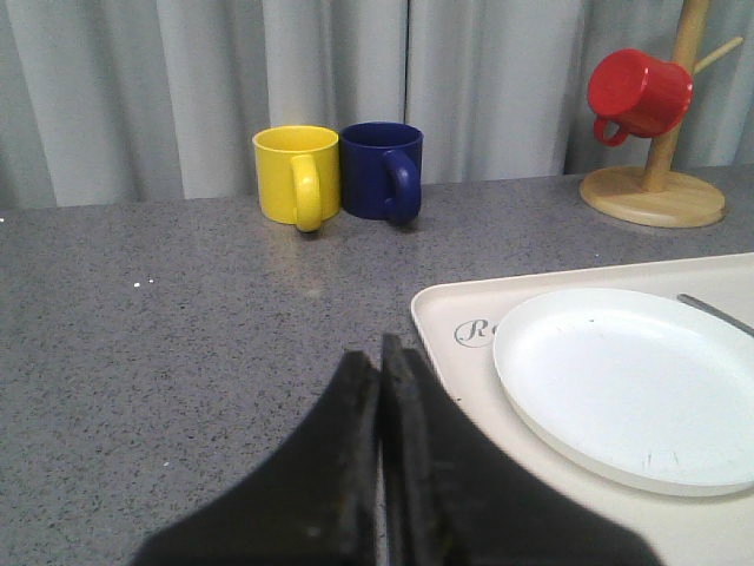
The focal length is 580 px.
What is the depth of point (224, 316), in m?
0.457
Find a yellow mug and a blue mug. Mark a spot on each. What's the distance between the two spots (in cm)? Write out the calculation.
Yellow mug: at (297, 156), depth ≈ 56.2 cm
Blue mug: at (381, 152), depth ≈ 57.1 cm
Offset across the image ≈ 8.2 cm
Depth offset = 57.1 - 56.2 = 0.9 cm
Straight-line distance = √(offset across the image² + depth offset²) = √(8.2² + 0.9²) = 8.2 cm
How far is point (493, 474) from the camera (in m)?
0.073
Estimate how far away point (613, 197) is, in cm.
63.3
